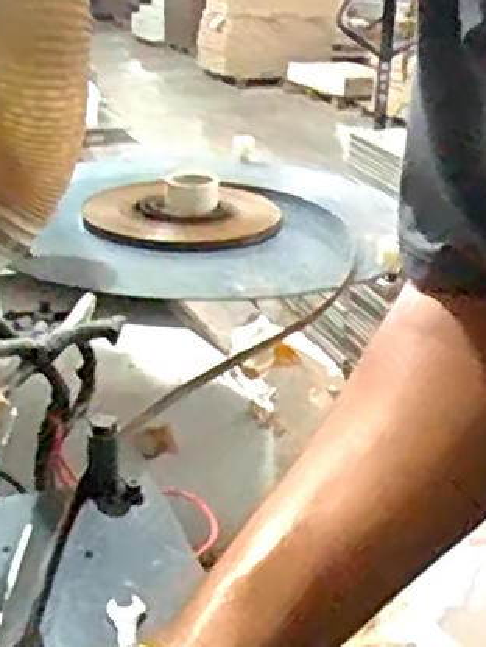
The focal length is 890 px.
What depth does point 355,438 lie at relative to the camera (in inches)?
16.20

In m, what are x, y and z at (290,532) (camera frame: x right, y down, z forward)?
(0.019, 0.084, 0.371)

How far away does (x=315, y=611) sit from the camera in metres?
0.363

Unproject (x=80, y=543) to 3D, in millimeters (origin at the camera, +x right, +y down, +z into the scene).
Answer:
(-117, 157, 648)

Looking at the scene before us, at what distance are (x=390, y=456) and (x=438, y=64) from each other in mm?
175

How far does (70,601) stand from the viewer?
589 millimetres

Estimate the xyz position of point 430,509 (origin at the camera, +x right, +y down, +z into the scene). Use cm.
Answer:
(8.1, 8.0, 39.9)

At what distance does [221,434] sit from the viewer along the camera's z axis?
105.8 cm

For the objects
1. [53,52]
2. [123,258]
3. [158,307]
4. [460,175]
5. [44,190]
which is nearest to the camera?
[460,175]

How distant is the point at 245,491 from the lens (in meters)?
1.075

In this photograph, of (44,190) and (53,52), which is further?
(44,190)

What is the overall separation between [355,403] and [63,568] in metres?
0.284

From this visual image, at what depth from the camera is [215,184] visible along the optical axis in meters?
1.467

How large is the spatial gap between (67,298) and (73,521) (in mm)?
573

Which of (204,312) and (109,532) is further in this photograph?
(204,312)

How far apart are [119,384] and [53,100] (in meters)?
0.348

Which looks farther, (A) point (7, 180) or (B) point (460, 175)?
(A) point (7, 180)

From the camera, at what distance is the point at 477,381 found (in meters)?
0.413

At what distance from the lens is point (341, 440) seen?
41.5 centimetres

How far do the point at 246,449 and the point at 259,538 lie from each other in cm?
71.0

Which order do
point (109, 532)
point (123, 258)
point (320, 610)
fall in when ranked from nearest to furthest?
point (320, 610) → point (109, 532) → point (123, 258)

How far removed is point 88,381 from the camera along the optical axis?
0.881m

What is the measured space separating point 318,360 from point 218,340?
131mm
